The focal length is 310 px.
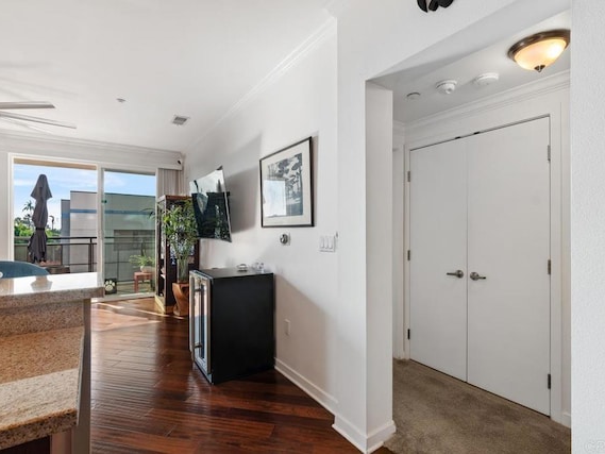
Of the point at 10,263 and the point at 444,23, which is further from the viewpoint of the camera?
the point at 10,263

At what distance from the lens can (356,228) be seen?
5.96 ft

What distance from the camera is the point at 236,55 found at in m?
2.52

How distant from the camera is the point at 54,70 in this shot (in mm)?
2712

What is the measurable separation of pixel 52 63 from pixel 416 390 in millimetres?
4031

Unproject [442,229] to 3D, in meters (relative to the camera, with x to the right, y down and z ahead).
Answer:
(1.27, 0.02, 2.83)

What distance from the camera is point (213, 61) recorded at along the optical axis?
8.51ft

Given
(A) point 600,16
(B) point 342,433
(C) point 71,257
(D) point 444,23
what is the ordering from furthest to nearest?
(C) point 71,257 → (B) point 342,433 → (D) point 444,23 → (A) point 600,16

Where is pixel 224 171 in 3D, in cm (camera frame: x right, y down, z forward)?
(-98, -70, 389)

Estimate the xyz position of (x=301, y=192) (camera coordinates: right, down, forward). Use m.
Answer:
(-0.01, -0.27, 2.41)

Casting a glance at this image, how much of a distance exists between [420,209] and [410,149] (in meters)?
0.61

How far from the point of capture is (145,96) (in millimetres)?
3254

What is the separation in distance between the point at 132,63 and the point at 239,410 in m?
2.87

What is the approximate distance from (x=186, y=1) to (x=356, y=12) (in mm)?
1044

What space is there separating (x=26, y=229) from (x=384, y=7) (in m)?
6.28

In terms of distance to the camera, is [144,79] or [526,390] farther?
[144,79]

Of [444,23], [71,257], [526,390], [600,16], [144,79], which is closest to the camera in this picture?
[600,16]

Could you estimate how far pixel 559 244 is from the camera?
212 centimetres

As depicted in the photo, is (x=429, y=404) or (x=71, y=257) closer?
(x=429, y=404)

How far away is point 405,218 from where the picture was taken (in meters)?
3.12

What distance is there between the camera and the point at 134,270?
559 centimetres

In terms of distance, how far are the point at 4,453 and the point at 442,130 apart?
3.16 m

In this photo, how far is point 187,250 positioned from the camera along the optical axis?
4.56 meters
